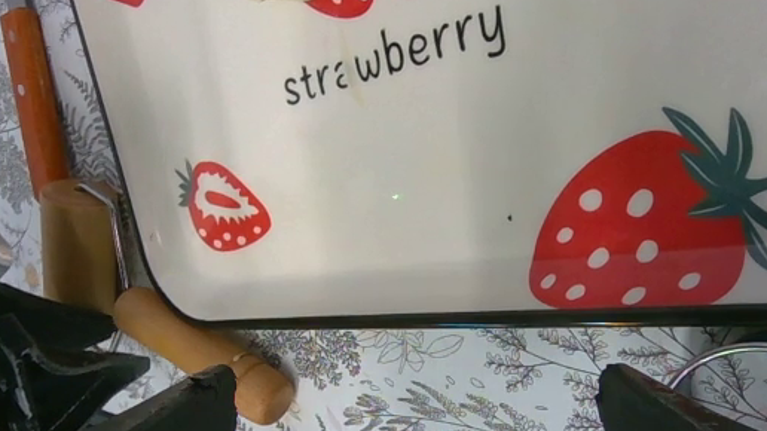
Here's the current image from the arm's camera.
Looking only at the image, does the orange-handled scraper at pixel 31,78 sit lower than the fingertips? No.
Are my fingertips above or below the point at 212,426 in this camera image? The fingertips appear above the point at 212,426 in the camera image.
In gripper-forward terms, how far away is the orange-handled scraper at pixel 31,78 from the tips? Ignoring sideways offset, the orange-handled scraper at pixel 31,78 is ahead of the fingertips along the gripper's pointing direction by 26 cm.
